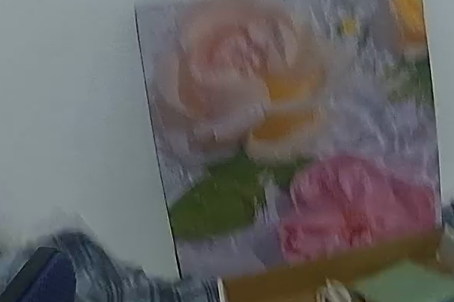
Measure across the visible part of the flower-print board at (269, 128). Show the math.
Actual span ≈ 29.4 cm
Opposite edges: (155, 144), (433, 107)
Apparent span = √((433 − 155)² + (144 − 107)²) = 280 px
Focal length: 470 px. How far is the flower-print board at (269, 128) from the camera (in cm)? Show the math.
Distance from the camera = focal length × actual span / apparent span = 470 × 29.4 / 280 = 49.4 cm
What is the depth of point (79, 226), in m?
0.510
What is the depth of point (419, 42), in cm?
47.9
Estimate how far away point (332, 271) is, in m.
0.441
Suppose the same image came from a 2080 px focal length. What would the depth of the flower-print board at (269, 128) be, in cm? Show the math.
Distance from the camera = focal length × actual span / apparent span = 2080 × 29.4 / 280 = 218.4 cm
